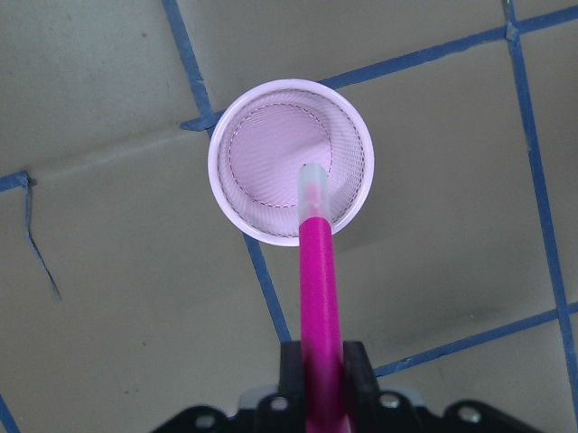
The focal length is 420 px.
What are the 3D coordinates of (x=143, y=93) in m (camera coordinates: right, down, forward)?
(-0.107, -0.089, 0.304)

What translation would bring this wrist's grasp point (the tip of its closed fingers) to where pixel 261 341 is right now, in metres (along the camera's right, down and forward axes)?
(-0.036, 0.047, 0.190)

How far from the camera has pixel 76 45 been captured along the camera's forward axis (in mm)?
294

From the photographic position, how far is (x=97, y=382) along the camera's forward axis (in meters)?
0.344

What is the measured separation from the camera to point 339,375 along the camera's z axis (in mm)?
152

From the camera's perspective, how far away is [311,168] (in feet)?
0.732

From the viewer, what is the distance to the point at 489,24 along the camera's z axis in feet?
1.039

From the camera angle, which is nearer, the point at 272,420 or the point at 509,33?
the point at 272,420

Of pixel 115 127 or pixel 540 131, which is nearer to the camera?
pixel 115 127

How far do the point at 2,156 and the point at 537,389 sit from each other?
48.8 centimetres

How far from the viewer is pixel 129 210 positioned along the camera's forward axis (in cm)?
32.0

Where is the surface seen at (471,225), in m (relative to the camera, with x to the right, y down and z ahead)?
(0.149, 0.008, 0.347)

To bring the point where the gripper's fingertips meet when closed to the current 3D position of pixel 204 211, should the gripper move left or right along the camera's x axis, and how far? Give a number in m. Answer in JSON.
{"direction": "left", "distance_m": 0.078}

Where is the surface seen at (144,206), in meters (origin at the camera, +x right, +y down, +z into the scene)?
(-0.112, -0.008, 0.320)

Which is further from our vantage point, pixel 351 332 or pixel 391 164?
pixel 351 332

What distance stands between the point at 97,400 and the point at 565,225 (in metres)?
0.418

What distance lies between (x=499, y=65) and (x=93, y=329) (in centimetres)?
38.1

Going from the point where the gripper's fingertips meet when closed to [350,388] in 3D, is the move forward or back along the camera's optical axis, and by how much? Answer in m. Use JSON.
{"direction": "back", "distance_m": 0.031}

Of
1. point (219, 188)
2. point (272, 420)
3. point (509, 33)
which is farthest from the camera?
point (509, 33)

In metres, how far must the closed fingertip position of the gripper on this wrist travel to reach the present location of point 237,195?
0.148

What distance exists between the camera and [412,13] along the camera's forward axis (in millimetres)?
310

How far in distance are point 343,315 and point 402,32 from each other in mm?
227

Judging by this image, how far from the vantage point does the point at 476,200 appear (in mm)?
343

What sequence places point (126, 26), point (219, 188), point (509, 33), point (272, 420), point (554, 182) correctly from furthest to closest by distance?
point (554, 182)
point (509, 33)
point (126, 26)
point (219, 188)
point (272, 420)

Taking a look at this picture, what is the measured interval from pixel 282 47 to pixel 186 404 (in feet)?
0.980

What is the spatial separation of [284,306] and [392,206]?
12.0 cm

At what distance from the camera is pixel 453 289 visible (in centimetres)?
35.6
